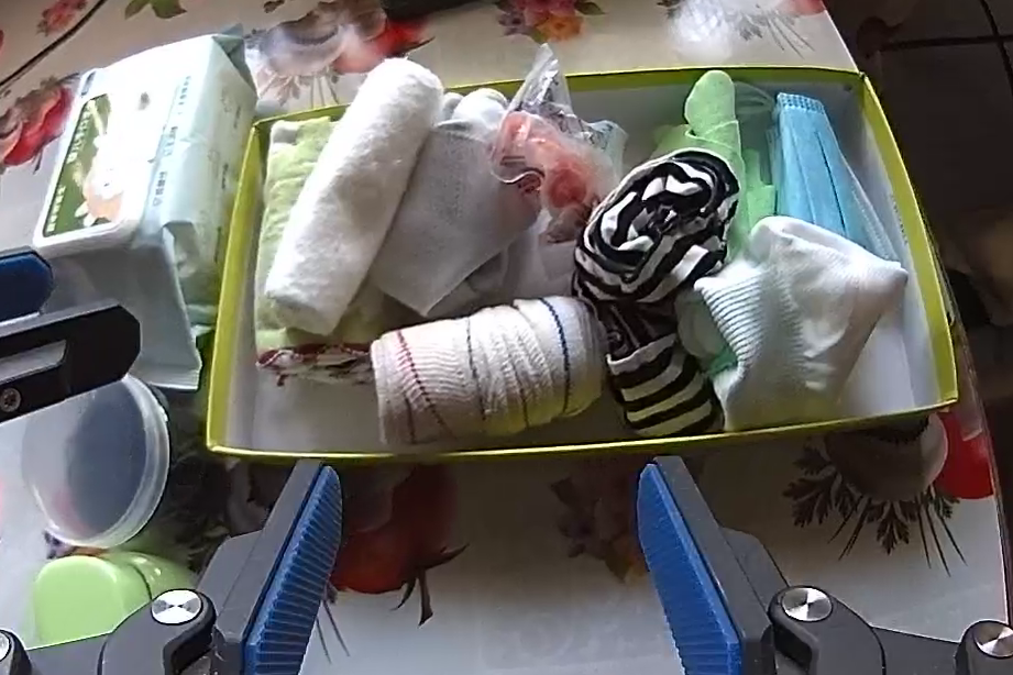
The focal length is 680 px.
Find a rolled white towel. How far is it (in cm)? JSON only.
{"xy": [344, 189], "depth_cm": 22.4}
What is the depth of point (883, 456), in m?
0.23
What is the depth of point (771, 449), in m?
0.24
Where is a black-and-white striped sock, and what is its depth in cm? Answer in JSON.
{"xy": [663, 233], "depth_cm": 21.7}
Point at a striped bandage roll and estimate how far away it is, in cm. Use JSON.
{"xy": [487, 372], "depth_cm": 22.0}
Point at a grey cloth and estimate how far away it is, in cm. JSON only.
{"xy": [454, 211], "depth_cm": 24.1}
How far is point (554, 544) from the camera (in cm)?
24.1
